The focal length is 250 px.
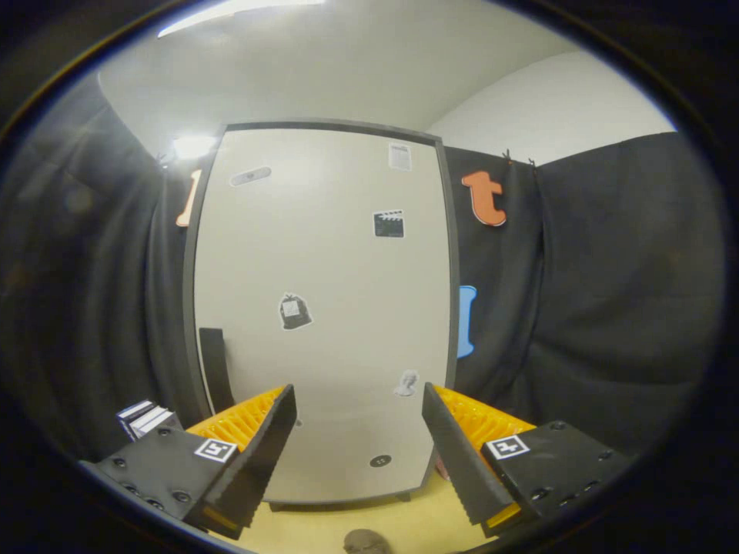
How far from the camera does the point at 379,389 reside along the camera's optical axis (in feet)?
0.957

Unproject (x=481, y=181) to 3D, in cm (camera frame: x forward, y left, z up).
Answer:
(76.0, -38.9, 38.6)

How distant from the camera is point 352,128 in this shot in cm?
31.1

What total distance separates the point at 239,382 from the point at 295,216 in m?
0.240

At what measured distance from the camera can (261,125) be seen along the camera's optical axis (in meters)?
0.276

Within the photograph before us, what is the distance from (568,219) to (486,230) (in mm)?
339

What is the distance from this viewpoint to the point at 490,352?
762 millimetres

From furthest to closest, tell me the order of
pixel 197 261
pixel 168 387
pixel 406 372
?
pixel 168 387 > pixel 406 372 > pixel 197 261

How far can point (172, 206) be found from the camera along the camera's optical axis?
0.725 m

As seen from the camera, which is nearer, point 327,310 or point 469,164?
point 327,310

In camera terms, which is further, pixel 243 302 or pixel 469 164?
pixel 469 164

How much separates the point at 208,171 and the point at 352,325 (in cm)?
29.9

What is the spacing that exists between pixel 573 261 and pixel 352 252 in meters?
0.799

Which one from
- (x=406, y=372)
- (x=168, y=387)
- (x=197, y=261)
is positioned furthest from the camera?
(x=168, y=387)

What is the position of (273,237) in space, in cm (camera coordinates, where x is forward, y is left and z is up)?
(27.7, 11.1, 5.4)

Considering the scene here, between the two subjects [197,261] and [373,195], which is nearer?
[197,261]

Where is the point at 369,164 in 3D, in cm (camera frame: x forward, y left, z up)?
(31.4, 0.0, 17.7)

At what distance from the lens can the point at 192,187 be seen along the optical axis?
74.8 centimetres

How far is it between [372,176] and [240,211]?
0.583 ft

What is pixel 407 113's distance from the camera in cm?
144.6

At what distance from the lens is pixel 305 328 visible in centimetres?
27.7

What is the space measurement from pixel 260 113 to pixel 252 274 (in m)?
1.832

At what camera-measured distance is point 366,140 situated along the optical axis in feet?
1.035
